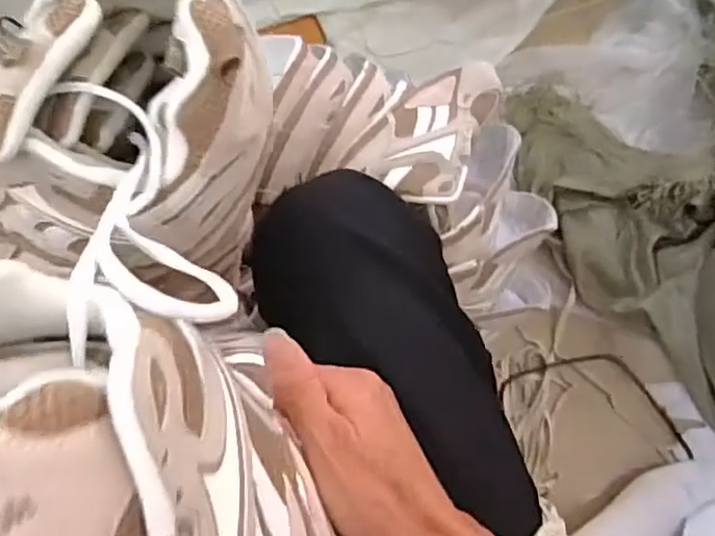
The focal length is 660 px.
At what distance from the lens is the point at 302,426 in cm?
29.1

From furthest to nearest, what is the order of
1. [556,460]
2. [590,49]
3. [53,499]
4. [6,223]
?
[590,49]
[556,460]
[6,223]
[53,499]

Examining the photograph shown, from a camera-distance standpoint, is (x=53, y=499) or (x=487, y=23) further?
(x=487, y=23)

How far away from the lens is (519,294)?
0.722 m

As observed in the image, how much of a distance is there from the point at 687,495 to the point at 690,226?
0.994ft

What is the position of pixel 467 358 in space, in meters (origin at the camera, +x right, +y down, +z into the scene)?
(0.069, 0.056, 0.421)

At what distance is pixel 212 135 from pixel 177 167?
0.073 feet

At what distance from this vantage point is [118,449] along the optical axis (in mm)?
173

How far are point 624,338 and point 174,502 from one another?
2.509ft

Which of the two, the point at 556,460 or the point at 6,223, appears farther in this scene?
the point at 556,460

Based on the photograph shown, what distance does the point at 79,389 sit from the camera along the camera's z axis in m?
0.171

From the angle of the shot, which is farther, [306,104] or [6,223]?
[306,104]

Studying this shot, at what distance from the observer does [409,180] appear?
1.916 feet

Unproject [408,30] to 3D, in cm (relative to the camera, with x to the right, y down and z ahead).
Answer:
(7.2, -33.8, 91.7)

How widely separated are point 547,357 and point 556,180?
21.7 centimetres

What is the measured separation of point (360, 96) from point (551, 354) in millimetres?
400

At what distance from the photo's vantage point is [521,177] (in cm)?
84.5

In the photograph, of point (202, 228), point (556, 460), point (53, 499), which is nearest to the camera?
point (53, 499)

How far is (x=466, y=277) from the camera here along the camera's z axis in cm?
59.6

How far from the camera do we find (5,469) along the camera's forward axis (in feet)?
0.527

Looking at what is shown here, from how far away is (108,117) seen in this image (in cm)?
33.8

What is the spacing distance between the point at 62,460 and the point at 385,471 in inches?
6.00

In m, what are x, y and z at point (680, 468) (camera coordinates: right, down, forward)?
(0.361, 0.222, 0.762)
